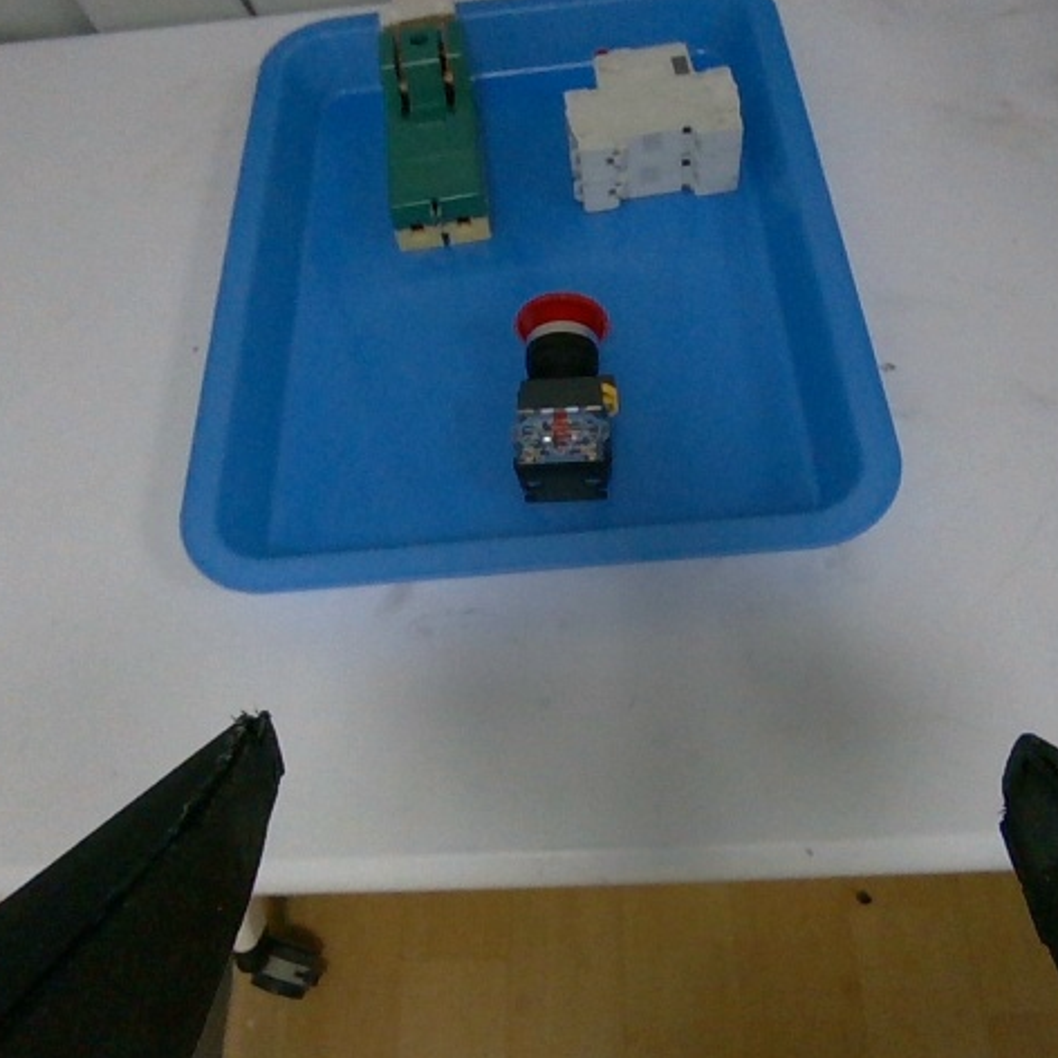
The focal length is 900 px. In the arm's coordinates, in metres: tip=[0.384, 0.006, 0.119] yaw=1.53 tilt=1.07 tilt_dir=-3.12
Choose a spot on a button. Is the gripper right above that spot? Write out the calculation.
Button: pixel (565, 397)
Spot straight below the gripper: (633, 947)
Gap right in the image: about -0.019 m
Gap up in the image: about 0.184 m
Image right, in the arm's axes = (cos(yaw), sin(yaw)) = (cos(1.53), sin(1.53)) = (0.041, 0.999)
Image up, in the arm's axes = (-sin(yaw), cos(yaw)) = (-0.999, 0.041)
Move = gap right * image right + gap up * image up = -0.019 * (0.041, 0.999) + 0.184 * (-0.999, 0.041) = (-0.185, -0.011) m
Goal = tip + move = (0.384, 0.006) + (-0.185, -0.011) = (0.199, -0.005) m
Distance to move = sqrt((-0.185)^2 + (-0.011)^2) = 0.185 m
Lined up (within 0.02 m)? 0.185 >= 0.02, so no
